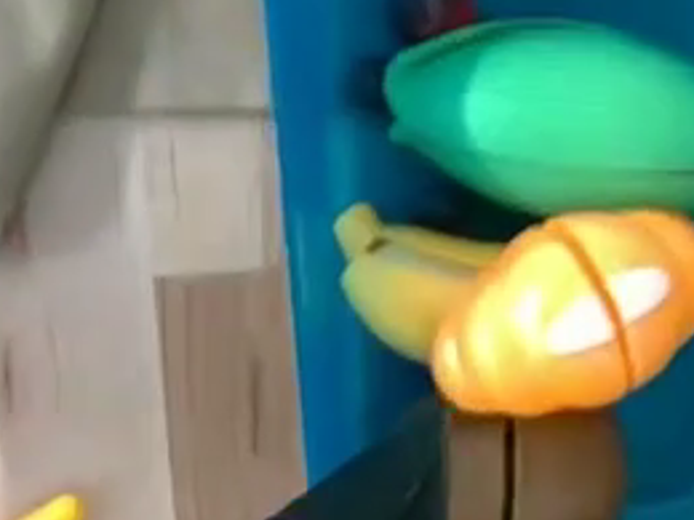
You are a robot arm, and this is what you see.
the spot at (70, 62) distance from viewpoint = 0.245 m
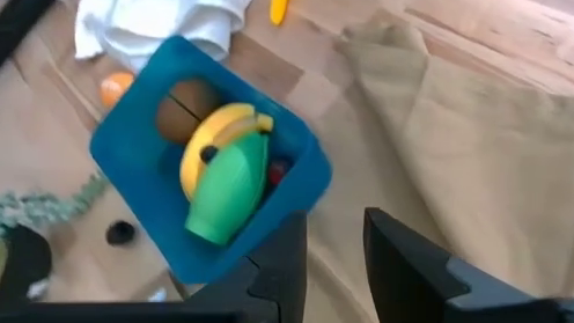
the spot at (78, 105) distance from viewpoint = 0.465 m
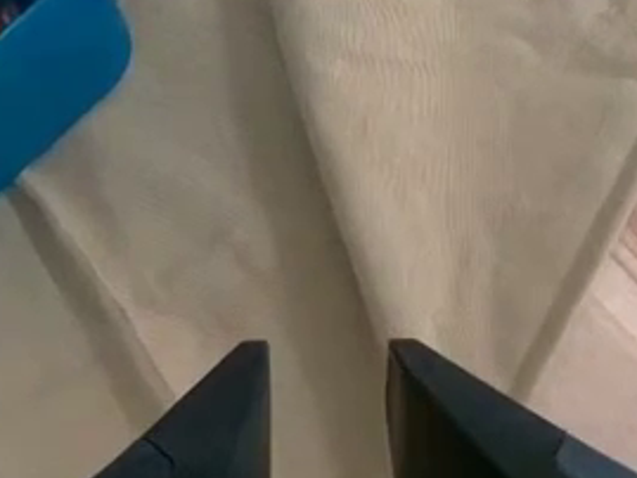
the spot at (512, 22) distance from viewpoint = 0.252 m
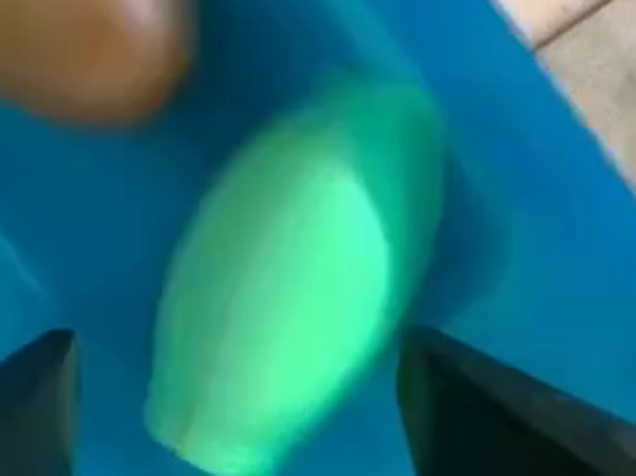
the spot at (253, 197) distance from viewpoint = 0.136 m
